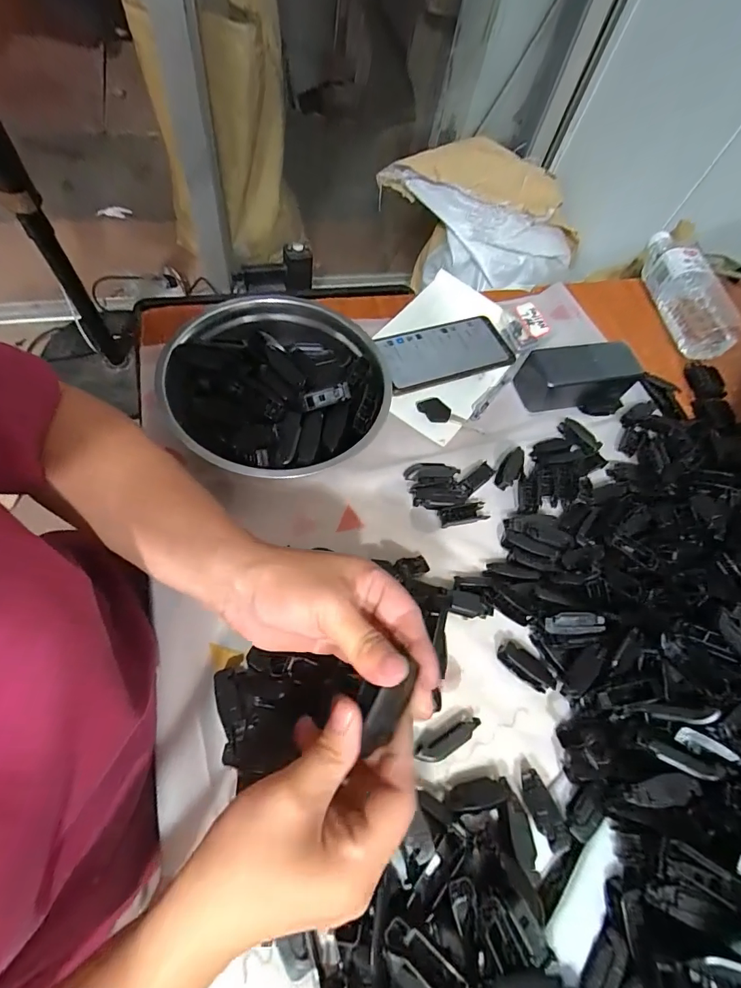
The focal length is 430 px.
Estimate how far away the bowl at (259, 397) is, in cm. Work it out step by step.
Opposite edges: (156, 385), (391, 385)
Actual size: about 23.0 cm
Apparent size = 391 - 156 = 235 px
Distance = focal length * actual size / apparent size = 430 * 23.0 / 235 = 42.1 cm
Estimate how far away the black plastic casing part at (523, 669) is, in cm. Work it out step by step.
Opposite edges: (498, 646), (555, 687)
Actual size: about 5.9 cm
Apparent size = sqrt((555 - 498)^2 + (687 - 646)^2) = 70 px
Distance = focal length * actual size / apparent size = 430 * 5.9 / 70 = 36.2 cm
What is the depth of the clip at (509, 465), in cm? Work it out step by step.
Opposite edges: (494, 484), (524, 454)
Actual size: about 4.5 cm
Apparent size = sqrt((524 - 494)^2 + (484 - 454)^2) = 42 px
Distance = focal length * actual size / apparent size = 430 * 4.5 / 42 = 46.1 cm
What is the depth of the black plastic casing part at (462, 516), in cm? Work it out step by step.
Opposite edges: (440, 524), (489, 515)
Actual size: about 4.9 cm
Apparent size = sqrt((489 - 440)^2 + (524 - 515)^2) = 50 px
Distance = focal length * actual size / apparent size = 430 * 4.9 / 50 = 42.1 cm
